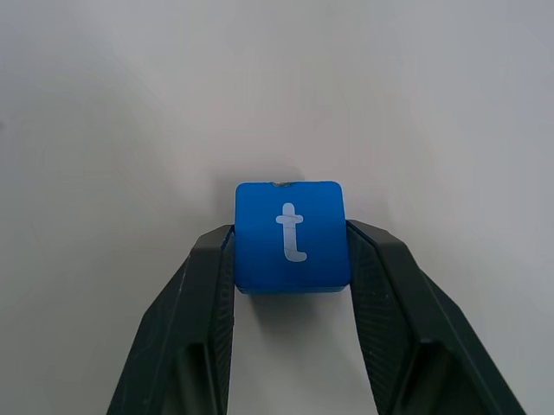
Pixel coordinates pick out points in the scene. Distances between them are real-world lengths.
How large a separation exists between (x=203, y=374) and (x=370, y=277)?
4.0 centimetres

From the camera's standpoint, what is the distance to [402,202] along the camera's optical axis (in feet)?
0.40

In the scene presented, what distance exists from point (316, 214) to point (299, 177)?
35mm

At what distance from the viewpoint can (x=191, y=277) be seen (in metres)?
0.07

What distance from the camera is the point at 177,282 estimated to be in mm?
70

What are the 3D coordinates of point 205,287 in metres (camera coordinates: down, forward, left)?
(0.016, 0.067, 0.013)

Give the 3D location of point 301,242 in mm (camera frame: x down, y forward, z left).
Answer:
(10, 93, -8)

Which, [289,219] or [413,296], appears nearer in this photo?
[413,296]

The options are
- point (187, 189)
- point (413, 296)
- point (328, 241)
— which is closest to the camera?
point (413, 296)

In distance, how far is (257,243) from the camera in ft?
0.31

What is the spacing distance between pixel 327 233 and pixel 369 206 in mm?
36

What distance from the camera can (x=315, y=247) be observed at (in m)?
0.09

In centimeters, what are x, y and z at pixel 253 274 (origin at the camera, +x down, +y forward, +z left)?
(1.8, 9.0, 0.5)

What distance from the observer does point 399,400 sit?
65mm

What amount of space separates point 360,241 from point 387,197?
0.05 m

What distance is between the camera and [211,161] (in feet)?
0.42

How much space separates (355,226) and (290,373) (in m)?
0.05

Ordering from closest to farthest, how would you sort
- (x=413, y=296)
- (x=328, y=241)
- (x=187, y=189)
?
(x=413, y=296) < (x=328, y=241) < (x=187, y=189)

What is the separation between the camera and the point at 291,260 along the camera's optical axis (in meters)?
0.09

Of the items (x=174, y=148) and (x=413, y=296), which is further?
(x=174, y=148)

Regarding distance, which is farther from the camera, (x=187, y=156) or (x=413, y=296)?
(x=187, y=156)

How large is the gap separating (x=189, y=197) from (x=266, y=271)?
1.90 inches

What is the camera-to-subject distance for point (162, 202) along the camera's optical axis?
0.12 meters
